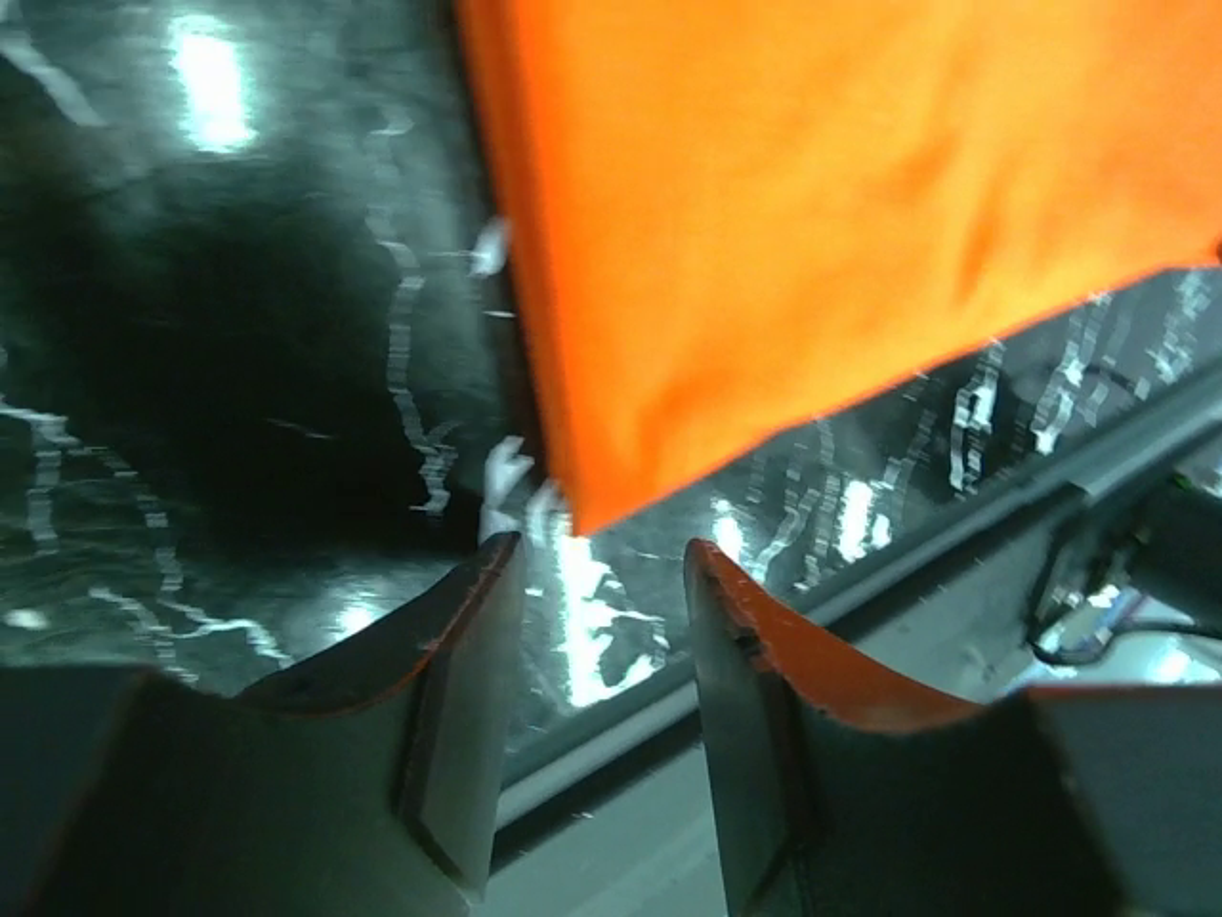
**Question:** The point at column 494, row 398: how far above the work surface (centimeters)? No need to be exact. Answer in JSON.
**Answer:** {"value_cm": 0}

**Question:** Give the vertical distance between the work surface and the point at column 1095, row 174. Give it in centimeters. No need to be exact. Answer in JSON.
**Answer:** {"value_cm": 3}

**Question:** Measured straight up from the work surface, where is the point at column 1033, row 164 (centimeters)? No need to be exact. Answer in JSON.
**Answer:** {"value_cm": 2}

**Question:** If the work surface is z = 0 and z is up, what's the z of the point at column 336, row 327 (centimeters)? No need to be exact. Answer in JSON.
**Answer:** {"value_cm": 0}

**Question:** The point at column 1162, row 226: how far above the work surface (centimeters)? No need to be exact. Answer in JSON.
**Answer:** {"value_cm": 3}

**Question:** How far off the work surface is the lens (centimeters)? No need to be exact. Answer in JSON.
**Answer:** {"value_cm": 11}

